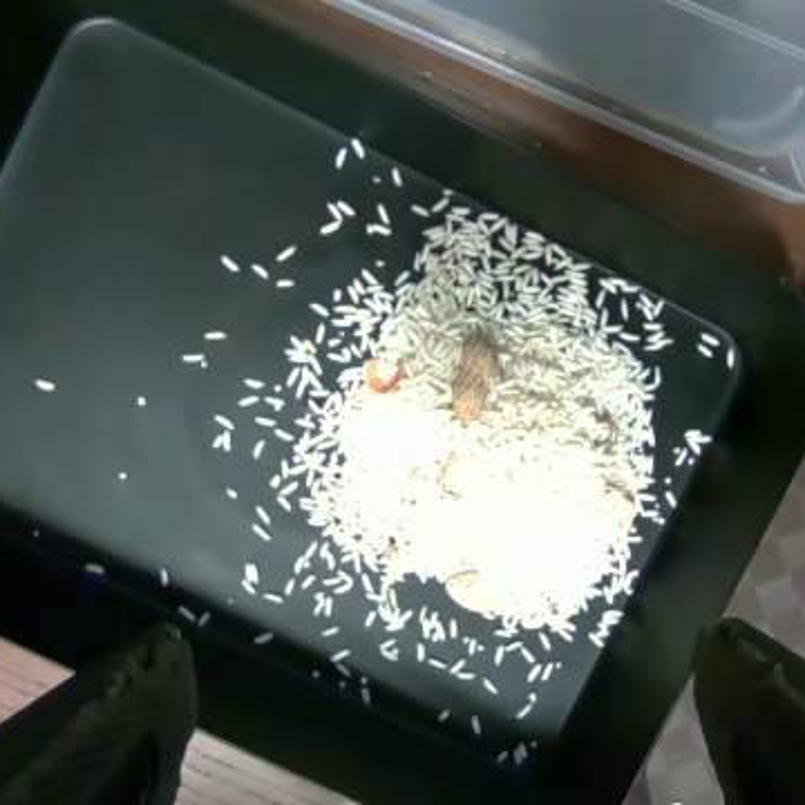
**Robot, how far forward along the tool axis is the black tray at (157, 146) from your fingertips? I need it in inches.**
6.9 inches

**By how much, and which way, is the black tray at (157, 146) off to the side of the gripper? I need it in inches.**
3.6 inches left

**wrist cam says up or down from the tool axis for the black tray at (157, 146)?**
up

